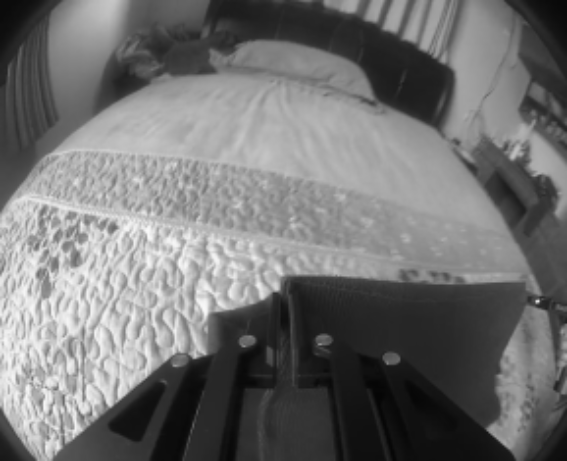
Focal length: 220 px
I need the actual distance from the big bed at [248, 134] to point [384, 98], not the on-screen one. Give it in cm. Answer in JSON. {"answer_cm": 125.6}
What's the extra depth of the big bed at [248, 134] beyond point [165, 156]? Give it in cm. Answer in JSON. {"answer_cm": 11.4}
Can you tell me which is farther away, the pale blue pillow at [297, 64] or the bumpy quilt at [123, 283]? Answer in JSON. {"answer": "pale blue pillow"}
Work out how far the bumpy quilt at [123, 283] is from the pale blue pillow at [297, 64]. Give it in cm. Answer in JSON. {"answer_cm": 105.6}
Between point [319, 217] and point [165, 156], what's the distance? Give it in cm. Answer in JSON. {"answer_cm": 29.3}
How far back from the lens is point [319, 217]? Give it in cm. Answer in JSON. {"answer_cm": 33.6}
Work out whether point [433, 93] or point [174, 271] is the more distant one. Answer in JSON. {"answer": "point [433, 93]"}
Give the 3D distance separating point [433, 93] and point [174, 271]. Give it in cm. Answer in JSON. {"answer_cm": 186.7}
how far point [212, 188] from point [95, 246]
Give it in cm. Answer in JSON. {"answer_cm": 19.2}
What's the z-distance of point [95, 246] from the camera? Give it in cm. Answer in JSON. {"answer_cm": 19.5}
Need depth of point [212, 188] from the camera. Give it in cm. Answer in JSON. {"answer_cm": 31.3}
